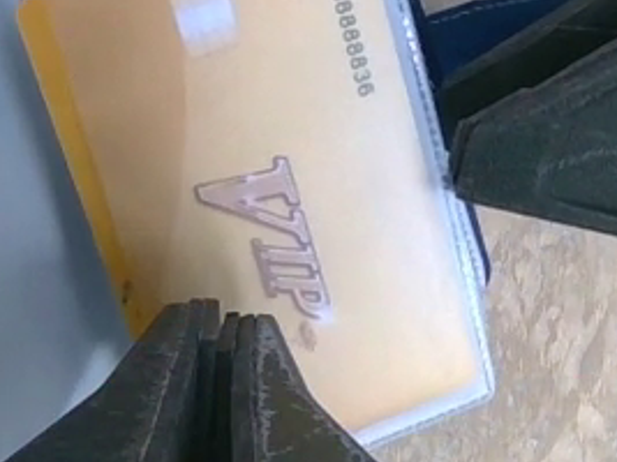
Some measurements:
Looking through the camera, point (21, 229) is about sixteen centimetres away.
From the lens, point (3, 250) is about sixteen centimetres away.
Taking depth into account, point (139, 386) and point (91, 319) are six centimetres apart.
